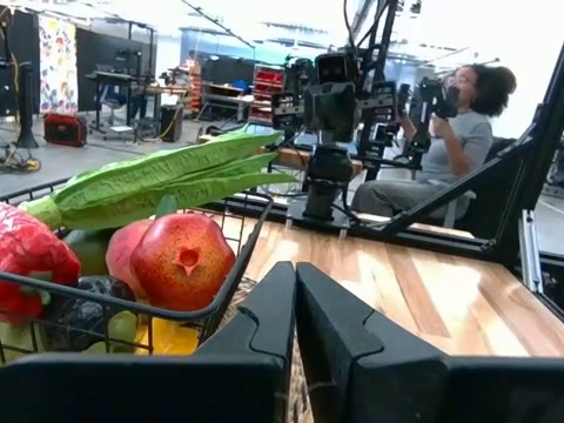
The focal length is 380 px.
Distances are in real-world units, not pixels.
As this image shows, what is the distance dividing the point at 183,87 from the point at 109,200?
5097 millimetres

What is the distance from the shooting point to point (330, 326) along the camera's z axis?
0.069 metres

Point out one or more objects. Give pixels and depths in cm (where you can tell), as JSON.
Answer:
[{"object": "seated person", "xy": [464, 106]}, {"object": "pomegranate", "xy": [175, 261], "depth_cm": 26.2}]

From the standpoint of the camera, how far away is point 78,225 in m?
0.340

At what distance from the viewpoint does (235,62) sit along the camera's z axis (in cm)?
503.4

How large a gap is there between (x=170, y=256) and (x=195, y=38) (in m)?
5.397

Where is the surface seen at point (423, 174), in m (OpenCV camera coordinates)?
(0.688, -0.180, 1.885)

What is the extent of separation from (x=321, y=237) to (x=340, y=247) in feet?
0.142

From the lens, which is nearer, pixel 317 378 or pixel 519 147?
pixel 317 378

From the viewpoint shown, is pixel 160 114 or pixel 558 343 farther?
pixel 160 114

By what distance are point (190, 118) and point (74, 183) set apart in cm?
515.4

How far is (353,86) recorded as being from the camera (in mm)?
585

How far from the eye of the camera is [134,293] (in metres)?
0.278

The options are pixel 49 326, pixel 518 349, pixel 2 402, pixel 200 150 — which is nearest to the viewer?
pixel 2 402

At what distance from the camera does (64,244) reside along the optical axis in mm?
257

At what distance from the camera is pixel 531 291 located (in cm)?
65.0

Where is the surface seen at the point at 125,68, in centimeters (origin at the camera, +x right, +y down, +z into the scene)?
(-209.0, -190.1, 496.6)

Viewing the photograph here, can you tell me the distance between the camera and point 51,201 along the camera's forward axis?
0.326 metres
